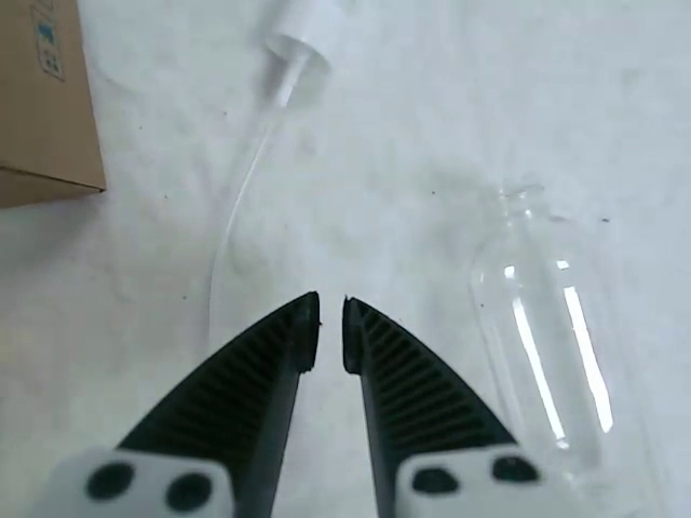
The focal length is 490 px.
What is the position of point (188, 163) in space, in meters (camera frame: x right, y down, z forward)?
(-0.065, -0.037, 0.190)

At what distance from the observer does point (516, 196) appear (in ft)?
0.62

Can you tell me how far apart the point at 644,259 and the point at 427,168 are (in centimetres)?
9.0

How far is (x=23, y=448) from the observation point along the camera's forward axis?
0.18 metres

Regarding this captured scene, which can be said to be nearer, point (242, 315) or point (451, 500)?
point (451, 500)

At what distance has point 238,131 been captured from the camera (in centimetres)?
19.2

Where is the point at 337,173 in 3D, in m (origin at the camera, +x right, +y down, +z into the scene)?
(-0.007, -0.034, 0.191)

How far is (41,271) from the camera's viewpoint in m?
0.19

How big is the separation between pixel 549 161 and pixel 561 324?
63mm

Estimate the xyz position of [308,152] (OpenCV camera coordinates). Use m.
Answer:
(-0.018, -0.042, 0.192)

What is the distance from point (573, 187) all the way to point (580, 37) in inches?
2.38

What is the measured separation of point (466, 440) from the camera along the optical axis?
0.09m

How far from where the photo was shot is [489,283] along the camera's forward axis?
188mm

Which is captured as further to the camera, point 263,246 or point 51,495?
point 263,246

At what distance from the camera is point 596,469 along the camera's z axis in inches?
7.24

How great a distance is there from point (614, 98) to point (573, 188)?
3.9cm

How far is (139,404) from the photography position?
0.18 m

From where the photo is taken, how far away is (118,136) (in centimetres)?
18.9

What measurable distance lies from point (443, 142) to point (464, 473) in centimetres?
14.1

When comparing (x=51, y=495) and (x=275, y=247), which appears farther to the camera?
(x=275, y=247)

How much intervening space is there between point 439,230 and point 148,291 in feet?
0.38
